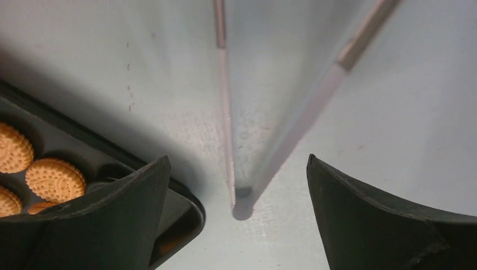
1. What is the position of the orange cookie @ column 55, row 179 in centimeters, measured from the camera along the axes x right, y down, z forward?
[-15.8, 3.8, 20.5]
